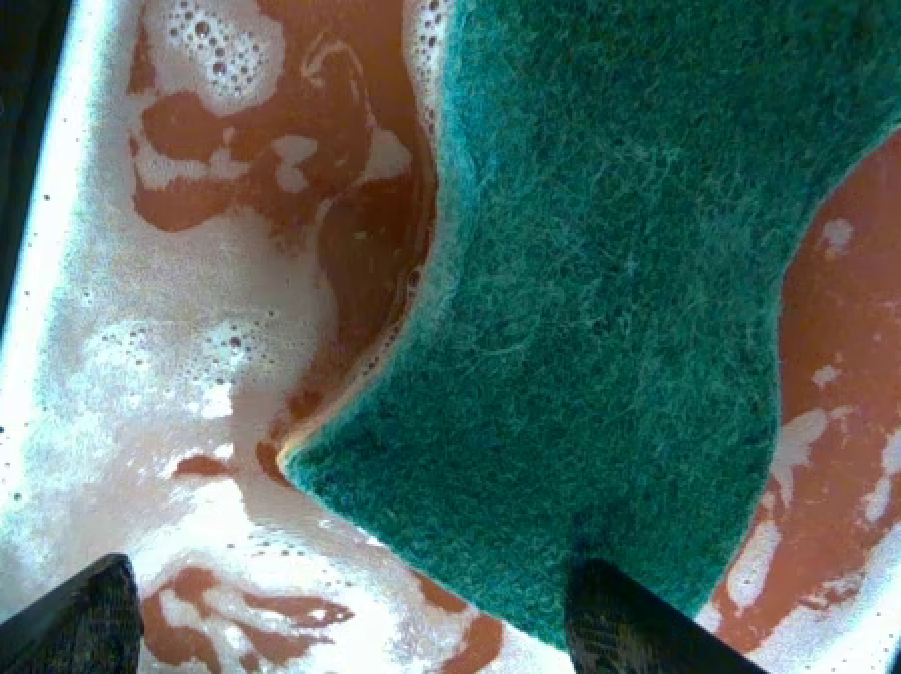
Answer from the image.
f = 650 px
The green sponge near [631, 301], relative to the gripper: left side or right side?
right
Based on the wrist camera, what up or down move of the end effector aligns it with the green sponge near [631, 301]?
3.9 cm up
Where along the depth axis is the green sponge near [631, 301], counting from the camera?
9.2 cm
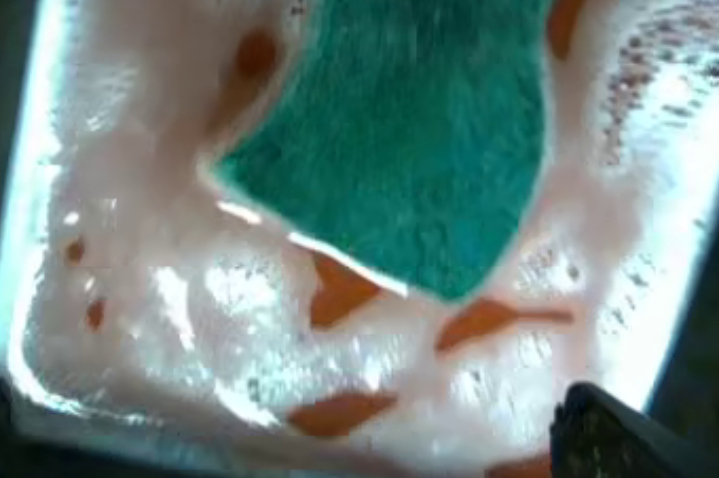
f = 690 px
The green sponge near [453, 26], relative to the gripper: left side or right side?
right
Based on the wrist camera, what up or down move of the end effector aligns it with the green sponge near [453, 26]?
3.7 cm up
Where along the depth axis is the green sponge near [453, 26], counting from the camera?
14.4 cm
